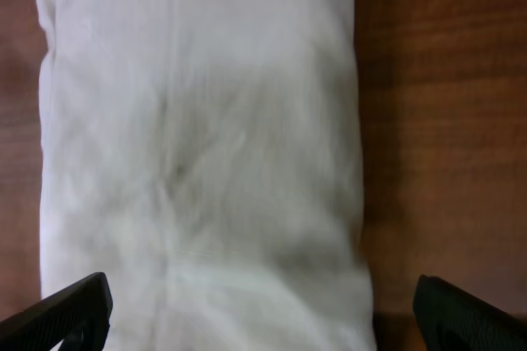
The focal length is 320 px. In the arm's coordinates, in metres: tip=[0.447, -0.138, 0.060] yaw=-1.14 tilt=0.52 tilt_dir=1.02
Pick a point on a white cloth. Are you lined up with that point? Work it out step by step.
White cloth: pixel (202, 189)
Spot straight below the gripper: (297, 259)
Gap right in the picture ~ -0.043 m
Gap up in the picture ~ 0.028 m
Picture right, in the arm's axes = (cos(yaw), sin(yaw)) = (cos(-1.14), sin(-1.14)) = (0.418, -0.909)
Picture up, in the arm's axes = (-sin(yaw), cos(yaw)) = (0.909, 0.418)
Move = gap right * picture right + gap up * picture up = -0.043 * (0.418, -0.909) + 0.028 * (0.909, 0.418) = (0.007, 0.051) m
New position = tip + move = (0.447, -0.138) + (0.007, 0.051) = (0.454, -0.087) m
Distance to move = sqrt(0.007**2 + 0.051**2) = 0.051 m
Lined up (within 0.02 m)? 0.051 >= 0.02, so no
